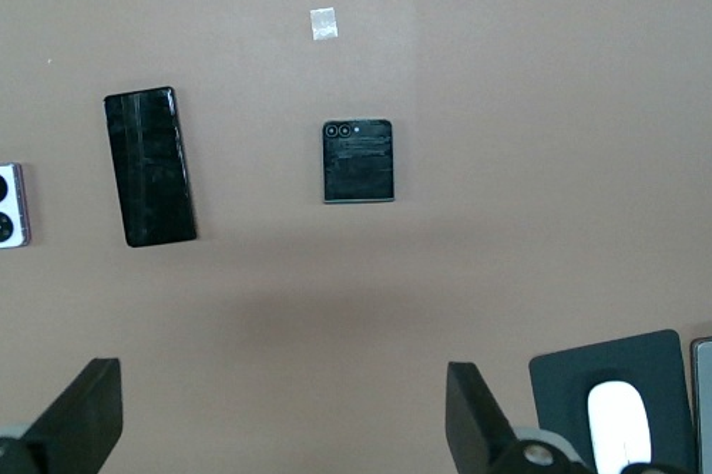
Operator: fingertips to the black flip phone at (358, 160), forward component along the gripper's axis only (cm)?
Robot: That'd be 39.9 centimeters.
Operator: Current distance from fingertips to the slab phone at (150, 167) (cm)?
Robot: 43.0 centimeters away.
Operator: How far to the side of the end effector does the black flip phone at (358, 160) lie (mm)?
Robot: For the black flip phone at (358, 160): 47 millimeters to the right.
